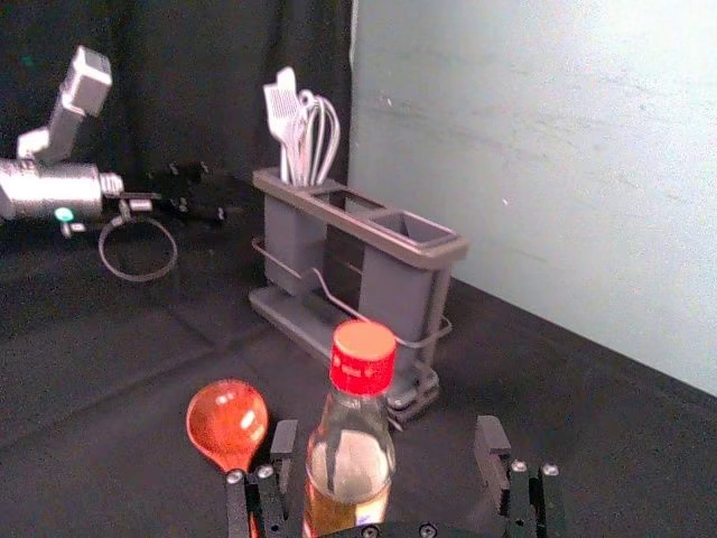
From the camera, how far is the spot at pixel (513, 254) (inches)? Around 34.8 inches
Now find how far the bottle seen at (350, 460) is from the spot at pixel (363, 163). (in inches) Around 37.1 inches
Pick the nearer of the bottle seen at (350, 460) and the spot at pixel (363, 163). The bottle seen at (350, 460)
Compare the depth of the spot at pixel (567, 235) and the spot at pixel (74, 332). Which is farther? The spot at pixel (567, 235)
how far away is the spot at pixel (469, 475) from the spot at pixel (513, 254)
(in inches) Around 23.8 inches
